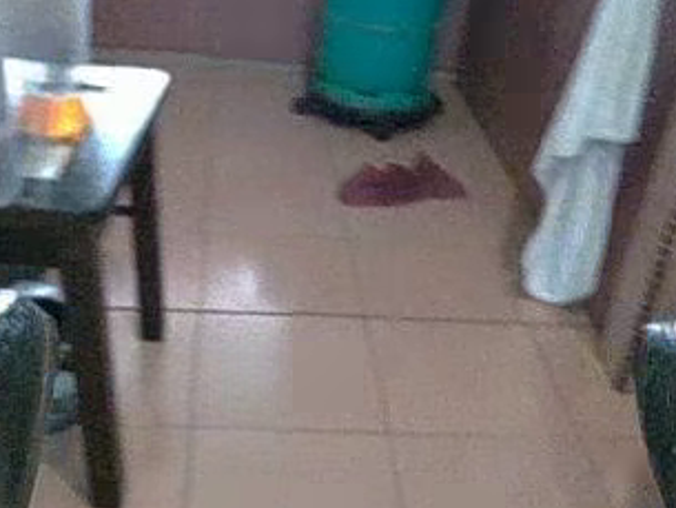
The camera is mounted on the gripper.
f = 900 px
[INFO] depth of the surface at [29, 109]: 881 mm
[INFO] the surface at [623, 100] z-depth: 1307 mm
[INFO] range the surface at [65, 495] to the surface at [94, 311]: 291 mm
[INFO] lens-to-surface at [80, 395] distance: 983 mm
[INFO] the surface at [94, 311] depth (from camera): 933 mm
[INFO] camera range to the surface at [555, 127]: 1383 mm
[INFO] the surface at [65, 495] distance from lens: 1083 mm
